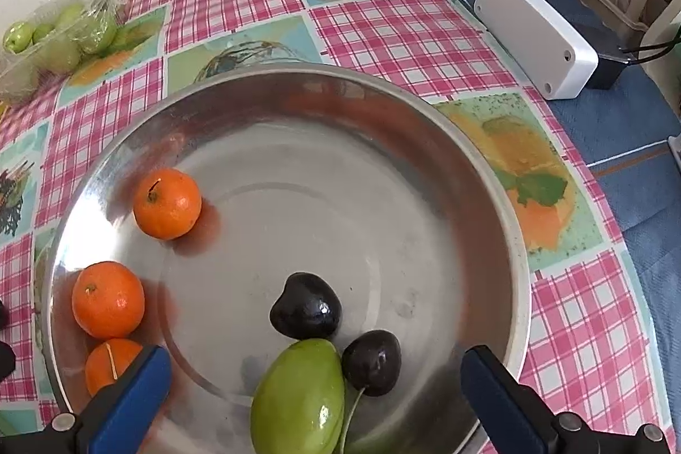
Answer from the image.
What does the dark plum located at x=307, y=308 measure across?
Looks like 2.7 cm.
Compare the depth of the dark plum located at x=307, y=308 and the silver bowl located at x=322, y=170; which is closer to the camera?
The dark plum is nearer the lens.
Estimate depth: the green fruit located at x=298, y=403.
It's 11.8 cm away.
